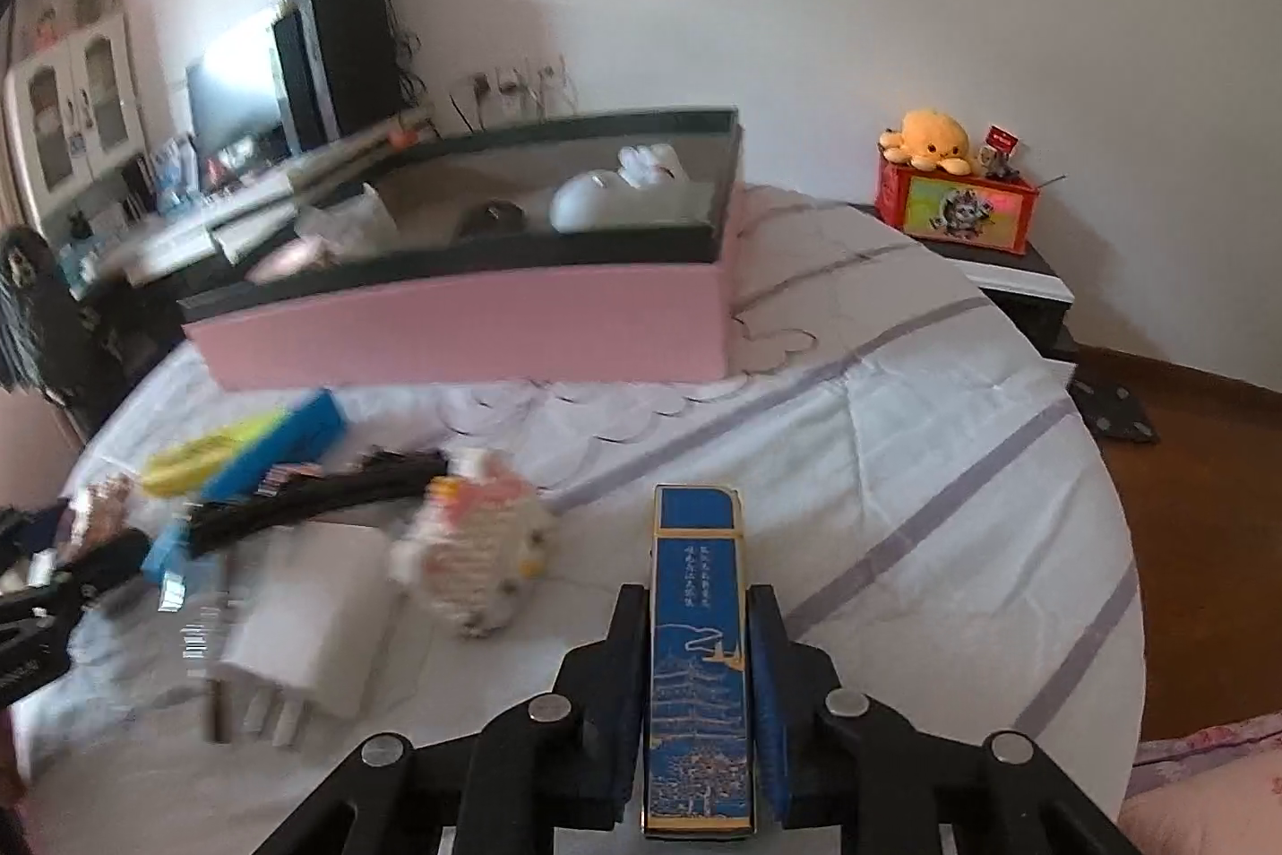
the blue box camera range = 9.4 centimetres.
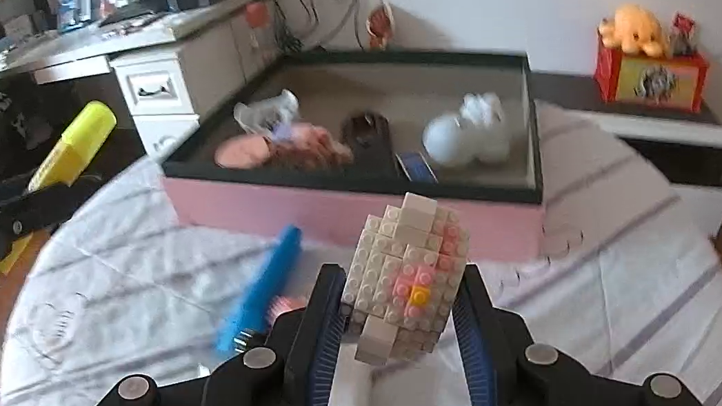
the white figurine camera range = 31.6 centimetres.
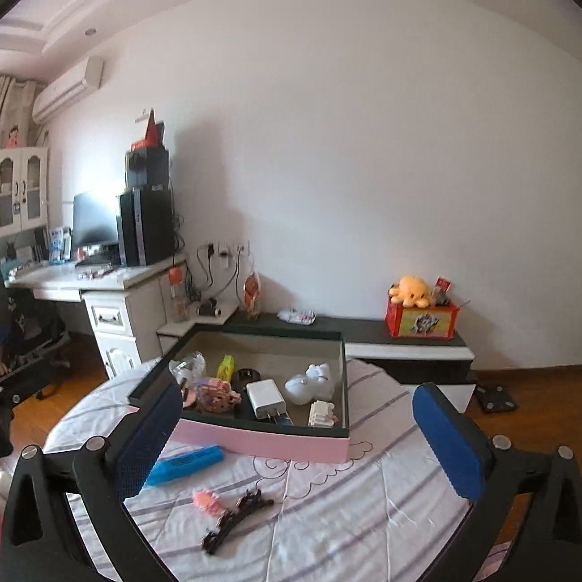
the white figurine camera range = 35.7 centimetres.
